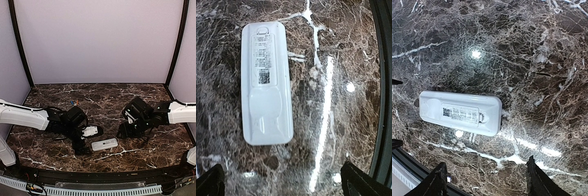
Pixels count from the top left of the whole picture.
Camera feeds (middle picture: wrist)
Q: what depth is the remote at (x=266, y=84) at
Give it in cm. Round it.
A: About 13 centimeters from the camera.
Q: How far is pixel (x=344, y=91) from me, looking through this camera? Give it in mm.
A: About 159 millimeters.
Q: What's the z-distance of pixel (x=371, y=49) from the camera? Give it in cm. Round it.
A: It's 17 centimeters away.
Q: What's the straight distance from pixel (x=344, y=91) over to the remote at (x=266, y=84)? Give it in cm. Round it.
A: Best guess: 9 centimeters.
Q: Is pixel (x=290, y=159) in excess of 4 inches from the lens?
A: Yep
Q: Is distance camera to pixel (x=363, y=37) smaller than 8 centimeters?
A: Nope
